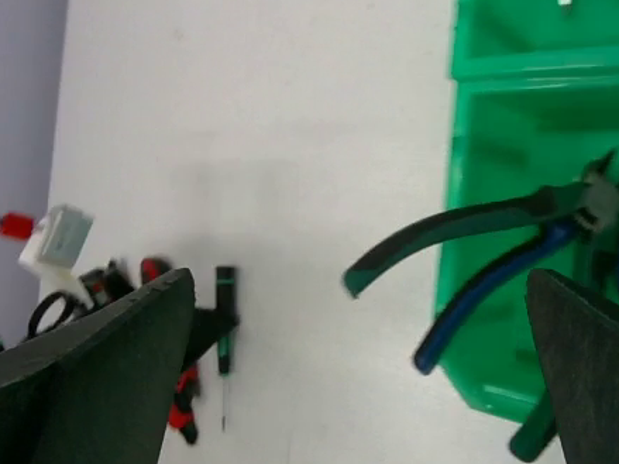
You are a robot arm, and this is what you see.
the green tray at pixel column 513, row 31 along-axis offset from fingertips	18.2 cm
the green tray at pixel column 513, row 31 offset from gripper (L/R)	8.4 cm right
